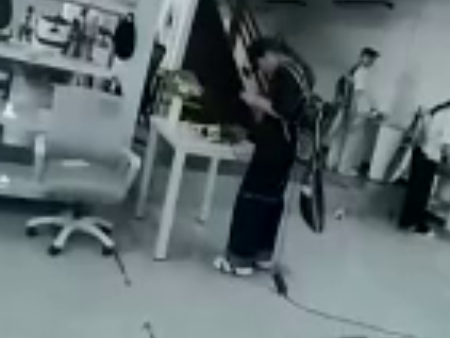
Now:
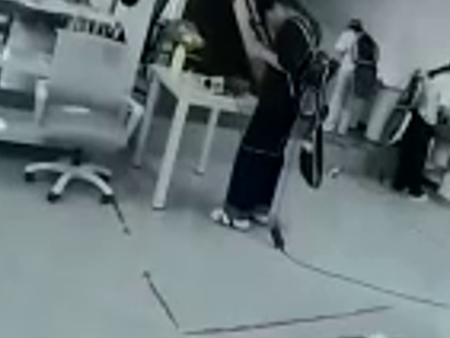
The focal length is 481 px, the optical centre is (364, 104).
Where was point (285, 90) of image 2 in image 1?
[281, 136]
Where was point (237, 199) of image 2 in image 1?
[238, 246]
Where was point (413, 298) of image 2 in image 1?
out of view
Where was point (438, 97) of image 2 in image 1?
[441, 133]
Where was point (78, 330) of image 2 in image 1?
out of view
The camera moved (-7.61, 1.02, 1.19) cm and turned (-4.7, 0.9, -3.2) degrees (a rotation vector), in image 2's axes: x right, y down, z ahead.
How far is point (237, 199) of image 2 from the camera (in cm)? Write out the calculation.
In image 1: (238, 246)
Lens distortion: too large to triangulate
Depth by eye ~ 285.7 cm
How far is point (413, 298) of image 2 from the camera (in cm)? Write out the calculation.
In image 1: out of view, so can't triangulate
Depth by eye ~ 263.4 cm
